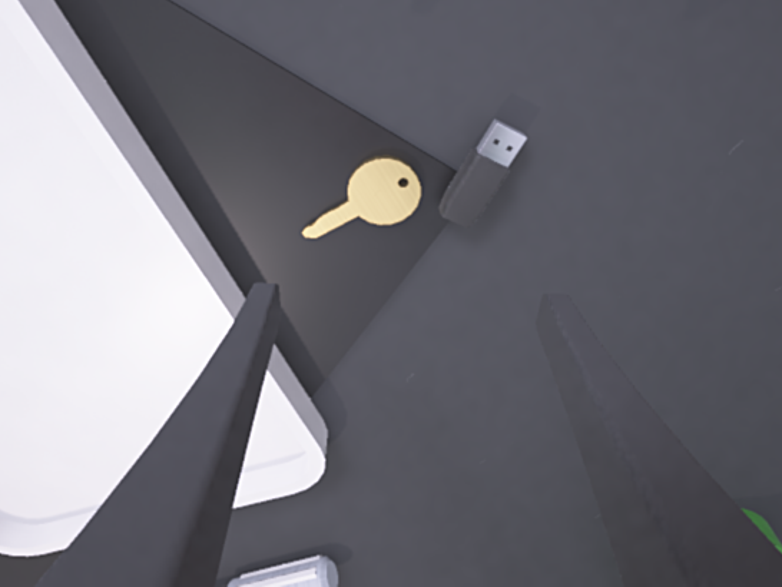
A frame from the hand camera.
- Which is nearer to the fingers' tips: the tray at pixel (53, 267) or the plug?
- The plug is nearer.
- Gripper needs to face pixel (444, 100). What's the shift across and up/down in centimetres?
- 1.3 cm to the right and 3.4 cm up.
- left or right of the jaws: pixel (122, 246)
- Pixel (122, 246)? left.
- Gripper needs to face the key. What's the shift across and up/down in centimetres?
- I'd say 1.1 cm to the left and 0.1 cm up.
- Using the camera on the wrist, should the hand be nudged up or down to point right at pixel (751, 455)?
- Nudge it down.
